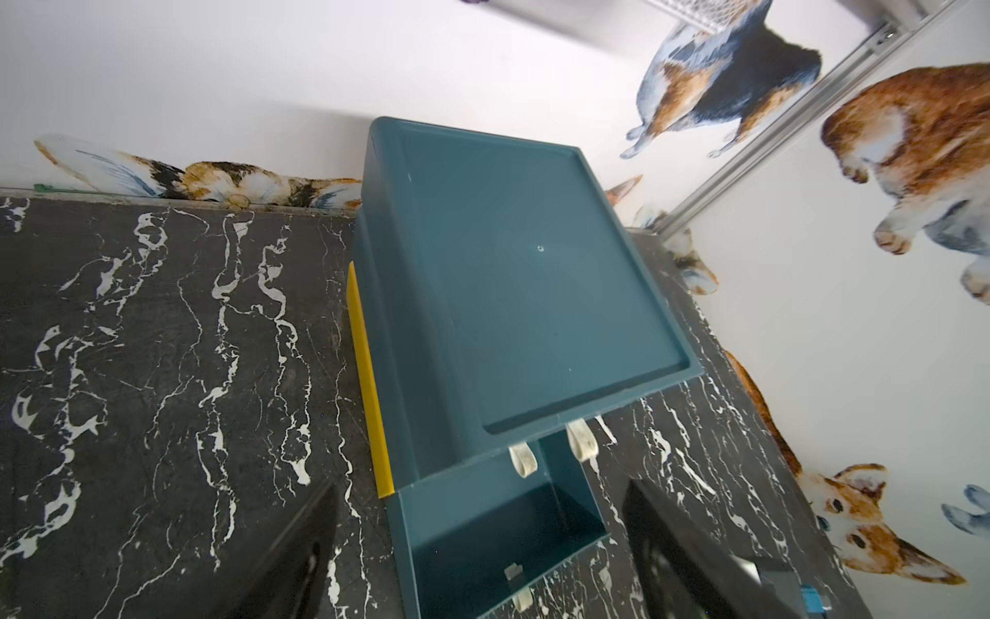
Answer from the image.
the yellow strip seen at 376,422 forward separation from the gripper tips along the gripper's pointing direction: 15.1 cm.
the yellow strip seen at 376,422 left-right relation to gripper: Left.
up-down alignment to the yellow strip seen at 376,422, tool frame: Down 12.4 cm.
